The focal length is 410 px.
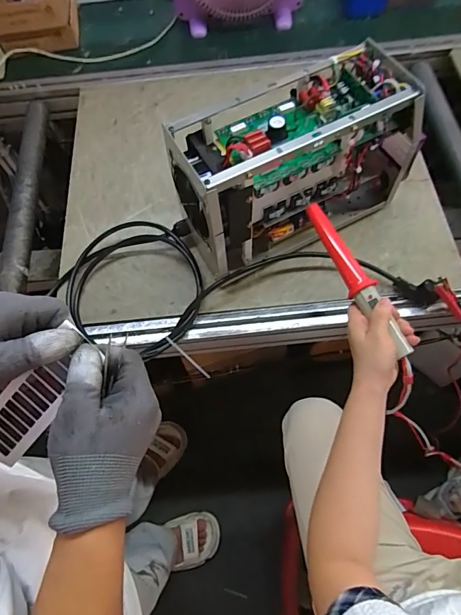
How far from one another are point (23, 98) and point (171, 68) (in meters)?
0.352

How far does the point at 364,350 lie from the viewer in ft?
1.641

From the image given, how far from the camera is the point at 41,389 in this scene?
0.329 meters

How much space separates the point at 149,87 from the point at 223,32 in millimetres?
250

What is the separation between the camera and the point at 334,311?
2.195 ft

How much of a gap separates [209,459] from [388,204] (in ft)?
2.963

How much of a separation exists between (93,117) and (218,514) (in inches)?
42.67

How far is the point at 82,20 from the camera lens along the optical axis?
3.476ft

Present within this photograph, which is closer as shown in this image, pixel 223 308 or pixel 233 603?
pixel 223 308

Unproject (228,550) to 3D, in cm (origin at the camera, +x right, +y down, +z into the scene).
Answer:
(-0.5, 67.7, 114.4)

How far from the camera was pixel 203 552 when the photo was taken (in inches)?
44.55

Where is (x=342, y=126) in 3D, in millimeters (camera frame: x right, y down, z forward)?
(142, -229, 519)

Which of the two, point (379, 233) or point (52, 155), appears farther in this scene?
point (52, 155)

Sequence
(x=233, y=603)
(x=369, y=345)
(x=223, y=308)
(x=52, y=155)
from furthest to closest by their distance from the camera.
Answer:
(x=52, y=155)
(x=233, y=603)
(x=223, y=308)
(x=369, y=345)

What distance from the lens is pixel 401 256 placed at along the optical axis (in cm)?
70.4

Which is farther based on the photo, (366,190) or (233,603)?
(233,603)

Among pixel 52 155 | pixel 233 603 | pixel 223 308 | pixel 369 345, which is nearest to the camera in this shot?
pixel 369 345

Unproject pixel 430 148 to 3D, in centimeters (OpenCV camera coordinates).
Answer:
(65.1, -51.7, 133.1)

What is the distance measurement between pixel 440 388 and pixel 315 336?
859mm

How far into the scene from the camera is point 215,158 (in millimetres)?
573

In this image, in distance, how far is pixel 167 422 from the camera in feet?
4.166

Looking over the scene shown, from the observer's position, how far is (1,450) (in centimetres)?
34.3

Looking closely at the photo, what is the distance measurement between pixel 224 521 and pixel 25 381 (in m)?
1.024
